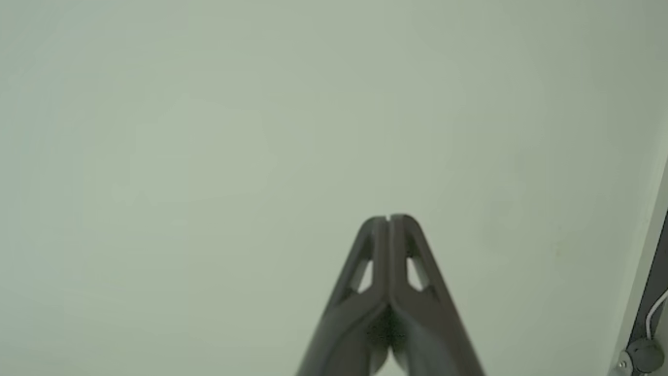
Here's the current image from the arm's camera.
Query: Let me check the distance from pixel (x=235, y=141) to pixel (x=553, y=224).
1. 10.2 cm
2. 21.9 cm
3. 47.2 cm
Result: 3
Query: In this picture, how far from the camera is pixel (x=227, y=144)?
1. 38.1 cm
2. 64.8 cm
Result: 2
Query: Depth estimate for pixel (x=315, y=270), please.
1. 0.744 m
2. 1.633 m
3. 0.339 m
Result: 1
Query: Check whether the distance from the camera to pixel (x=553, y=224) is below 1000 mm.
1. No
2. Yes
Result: 2
